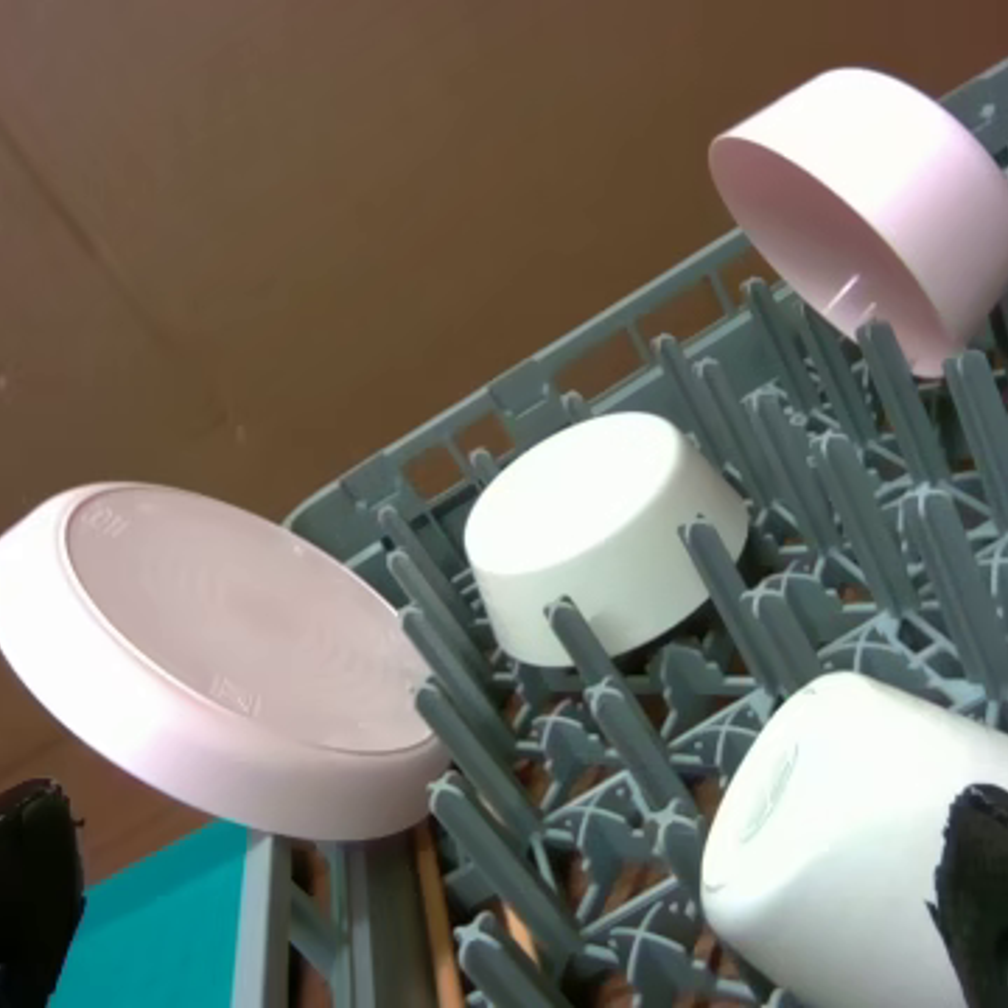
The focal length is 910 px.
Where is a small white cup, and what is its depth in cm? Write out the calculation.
Location: (861, 183)
Edge pixels: (773, 102), (987, 316)
Size in the image = sqrt((987 - 773)^2 + (316 - 102)^2) = 303 px
Physical size ≈ 10.0 cm
Depth = focal length * physical size / size in the image = 910 * 10.0 / 303 = 30.0 cm
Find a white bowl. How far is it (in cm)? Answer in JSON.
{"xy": [200, 642], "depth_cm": 29.3}
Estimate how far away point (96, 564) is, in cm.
29.5
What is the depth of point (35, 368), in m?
0.575
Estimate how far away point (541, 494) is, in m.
0.371
